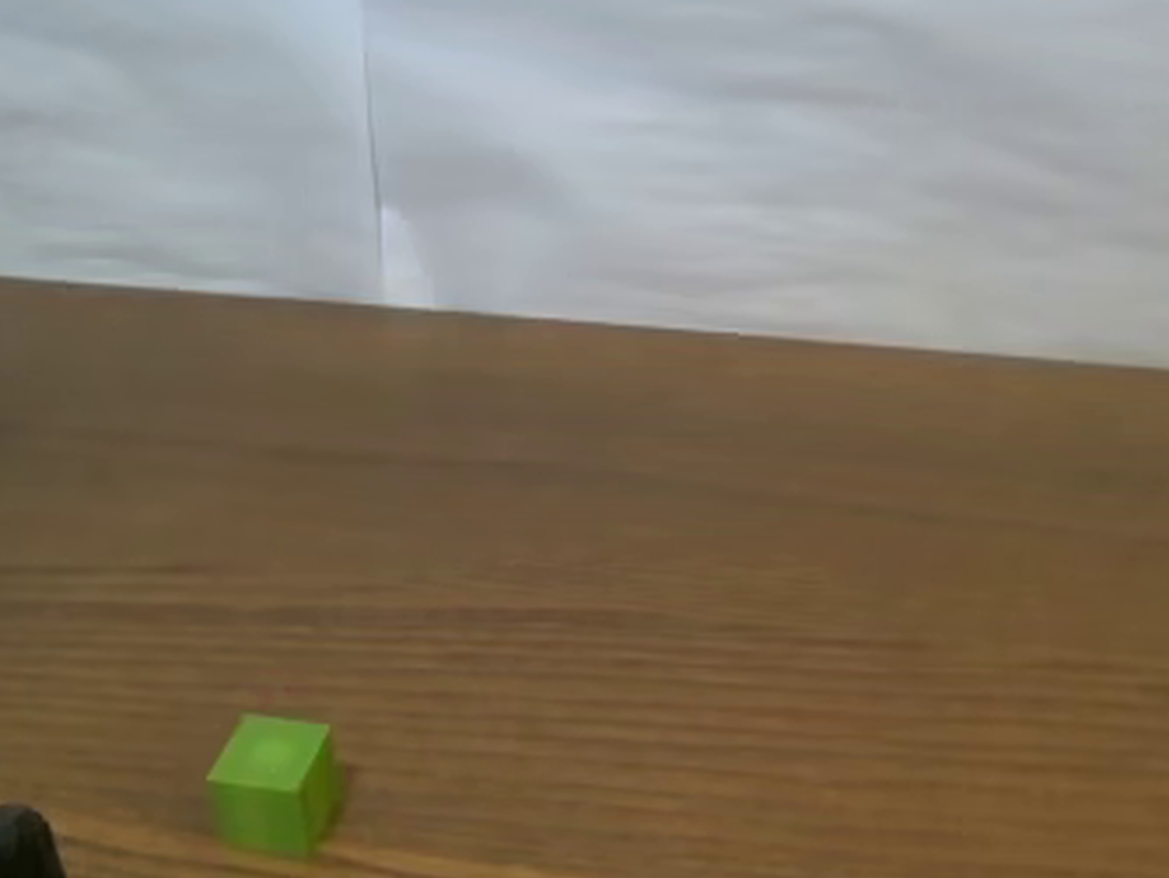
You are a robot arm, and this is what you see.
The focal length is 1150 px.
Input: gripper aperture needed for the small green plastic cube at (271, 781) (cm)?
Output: 3.4 cm
